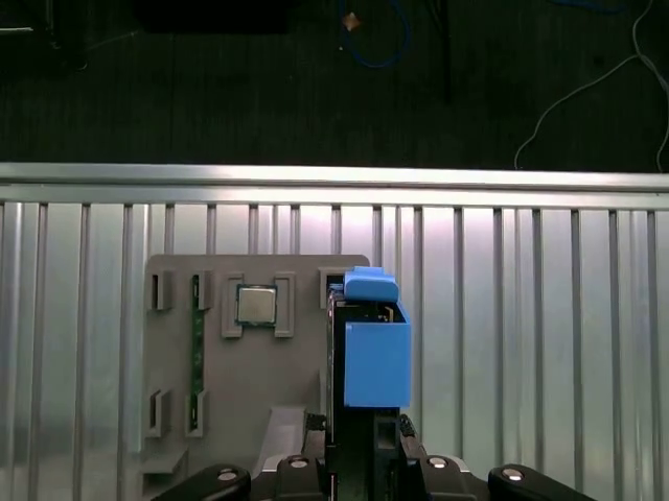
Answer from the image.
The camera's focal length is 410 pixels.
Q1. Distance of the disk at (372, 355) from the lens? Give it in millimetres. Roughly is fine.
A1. about 121 millimetres

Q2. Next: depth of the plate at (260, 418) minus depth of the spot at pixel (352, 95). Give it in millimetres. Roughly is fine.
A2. about -842 millimetres

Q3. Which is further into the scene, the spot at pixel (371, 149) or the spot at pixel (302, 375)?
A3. the spot at pixel (371, 149)

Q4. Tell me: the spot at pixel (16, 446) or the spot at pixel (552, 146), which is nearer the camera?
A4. the spot at pixel (16, 446)

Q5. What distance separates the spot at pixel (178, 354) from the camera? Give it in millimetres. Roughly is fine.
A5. about 378 millimetres

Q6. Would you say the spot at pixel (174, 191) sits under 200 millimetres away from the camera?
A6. no

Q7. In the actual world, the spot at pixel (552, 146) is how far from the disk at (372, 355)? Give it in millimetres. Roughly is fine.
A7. about 1362 millimetres

